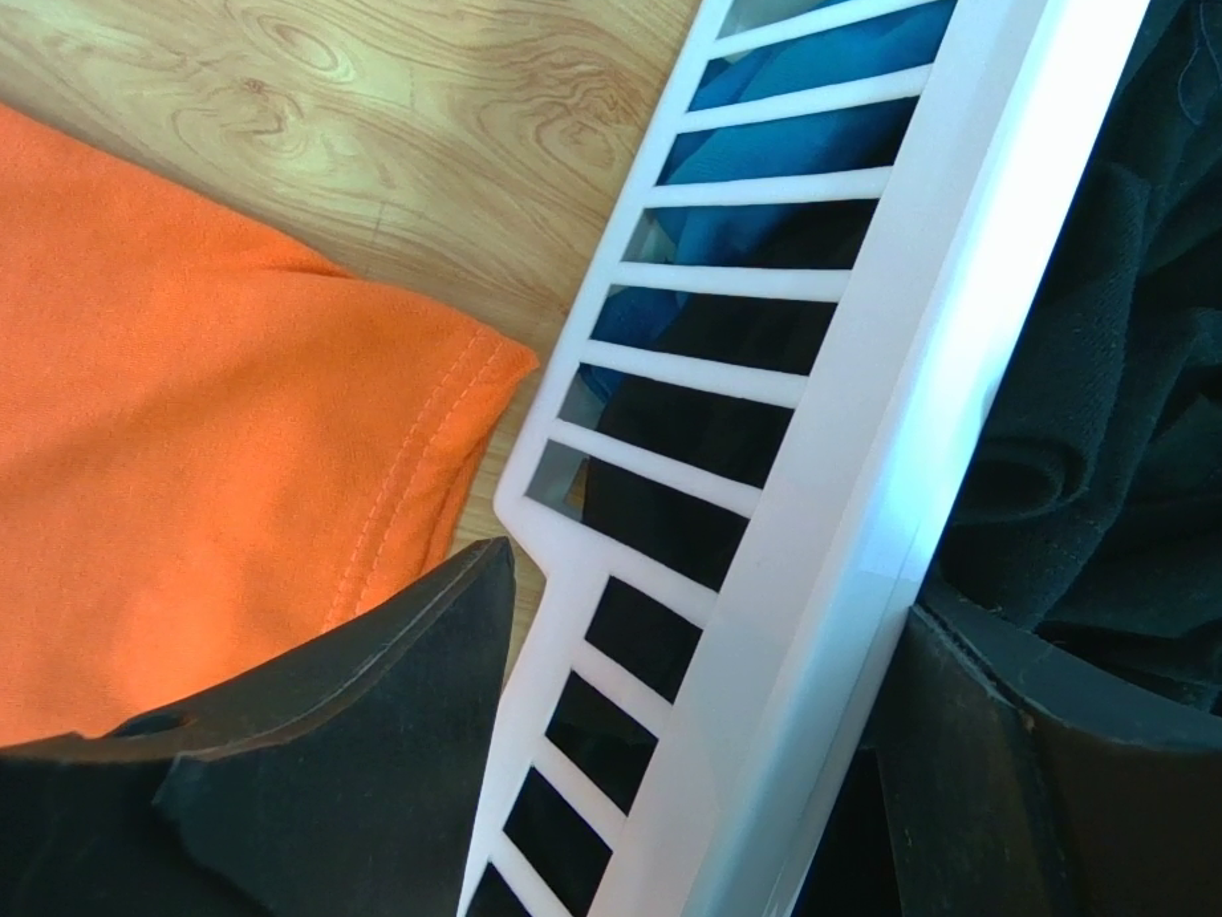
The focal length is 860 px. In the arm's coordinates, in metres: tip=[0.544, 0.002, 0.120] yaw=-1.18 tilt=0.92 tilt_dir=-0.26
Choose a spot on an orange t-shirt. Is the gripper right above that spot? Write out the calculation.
Orange t-shirt: pixel (167, 421)
Going straight down, the gripper lands at: (527, 500)
Error right in the image ≈ -0.063 m
Error up in the image ≈ 0.020 m
Image right, in the arm's axes = (cos(yaw), sin(yaw)) = (cos(-1.18), sin(-1.18)) = (0.381, -0.925)
Image up, in the arm's axes = (-sin(yaw), cos(yaw)) = (0.925, 0.381)
Move = error right · image right + error up · image up = -0.063 · (0.381, -0.925) + 0.020 · (0.925, 0.381) = (-0.006, 0.066) m
New position = tip + move = (0.544, 0.002) + (-0.006, 0.066) = (0.538, 0.068) m
Distance to move = √((-0.006)² + 0.066²) = 0.066 m
Lined up (within 0.02 m)? 0.066 ≥ 0.02, so no
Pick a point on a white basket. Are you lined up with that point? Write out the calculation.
White basket: pixel (758, 730)
Going straight down, the gripper lands at: (527, 500)
Error right in the image ≈ -0.018 m, after correcting for the viewing angle (in raw pixels, the point is right of the landing spot)
Error up in the image ≈ -0.010 m
Image right, in the arm's axes = (cos(yaw), sin(yaw)) = (cos(-1.18), sin(-1.18)) = (0.381, -0.925)
Image up, in the arm's axes = (-sin(yaw), cos(yaw)) = (0.925, 0.381)
Move = error right · image right + error up · image up = -0.018 · (0.381, -0.925) + (-0.010) · (0.925, 0.381) = (-0.016, 0.013) m
New position = tip + move = (0.544, 0.002) + (-0.016, 0.013) = (0.528, 0.015) m
Distance to move = √((-0.016)² + 0.013²) = 0.021 m
Lined up (within 0.02 m)? 0.021 ≥ 0.02, so no
